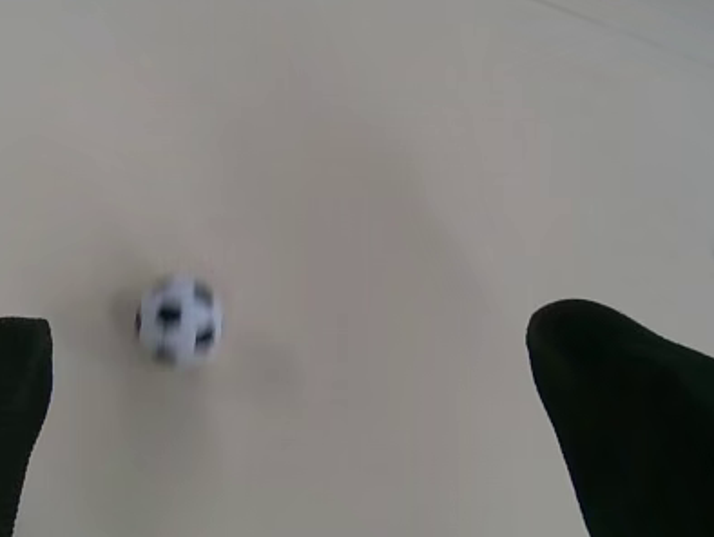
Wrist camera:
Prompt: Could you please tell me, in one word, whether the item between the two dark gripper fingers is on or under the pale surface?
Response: On

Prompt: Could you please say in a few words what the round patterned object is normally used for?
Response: Playing games or sport

Prompt: How distant is the spot at (22, 449) from the ball seen at (176, 320)? Tell me briefly.
Response: roughly 10.5 cm

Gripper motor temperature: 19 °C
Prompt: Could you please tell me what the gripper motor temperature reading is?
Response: The gripper motor temperature is 19 °C.

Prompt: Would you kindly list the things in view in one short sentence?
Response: There is a small black and white ball on a pale surface, with two dark gripper fingers at the edges.

Prompt: For this image, determine the depth of the spot at (618, 438). Tell me briefly.
Response: About 8.3 cm from the camera.

